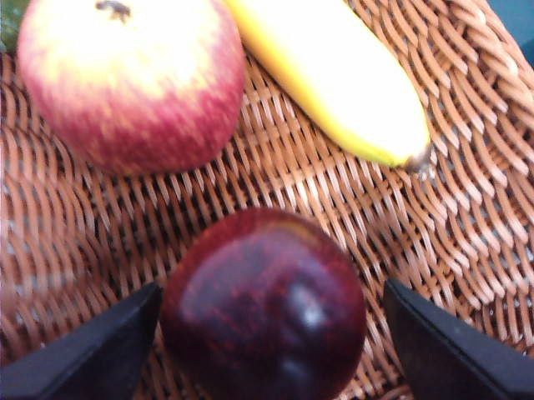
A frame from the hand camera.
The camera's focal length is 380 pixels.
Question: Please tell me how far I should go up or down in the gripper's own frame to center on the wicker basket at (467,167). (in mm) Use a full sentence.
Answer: For the arm to point straight at the wicker basket at (467,167), its up/down shift in the tool frame is 32 millimetres up.

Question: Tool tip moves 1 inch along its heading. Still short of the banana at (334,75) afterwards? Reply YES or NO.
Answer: YES

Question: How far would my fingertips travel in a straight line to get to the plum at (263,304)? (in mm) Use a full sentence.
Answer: Right now, the plum at (263,304) is 28 millimetres from the gripper tips.

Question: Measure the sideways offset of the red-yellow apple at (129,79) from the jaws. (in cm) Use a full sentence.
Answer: I need to move sideways to line up with the red-yellow apple at (129,79), and the move is 4.1 centimetres left.

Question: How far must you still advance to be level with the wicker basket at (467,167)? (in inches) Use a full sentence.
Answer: The along-axis distance from the fingertips to the wicker basket at (467,167) works out to 1.4 inches.

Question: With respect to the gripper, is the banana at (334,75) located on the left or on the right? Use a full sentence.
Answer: Relative to the gripper, the banana at (334,75) is on the right.

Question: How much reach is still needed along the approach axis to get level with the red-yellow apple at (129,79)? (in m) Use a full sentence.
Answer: The along-axis distance from the fingertips to the red-yellow apple at (129,79) works out to 0.006 metres.

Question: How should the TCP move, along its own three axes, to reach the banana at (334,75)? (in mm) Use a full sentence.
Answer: In the end effector's own frame, reaching the banana at (334,75) takes a move of 21 millimetres right, 65 millimetres up and 41 millimetres forward.

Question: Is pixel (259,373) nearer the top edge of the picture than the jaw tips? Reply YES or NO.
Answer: NO.

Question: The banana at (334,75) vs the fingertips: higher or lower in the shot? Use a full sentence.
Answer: In the shot, the banana at (334,75) appears higher than the fingertips.

